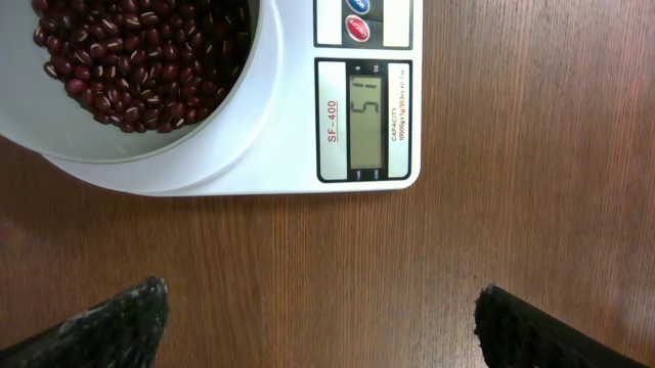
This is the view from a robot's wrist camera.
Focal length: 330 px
Q: If the end effector travels 17 centimetres straight along where it's pointed, does it stop short of the scale at (312, 132)?
A: Nope.
Q: which direction should the robot hand go, and how much, to face the display at (364, 83) straight on
Measure in centimetres. Leave out the unit. Positive means right and down.
A: (+2, -4)
Q: If we only count the gripper's forward direction, how far is the display at (364, 83) from the fingertips? Measure in centimetres. Leave out the unit.
A: 12
Q: Are the gripper and the scale at (312, 132) aligned to within 3 centimetres?
A: Yep.
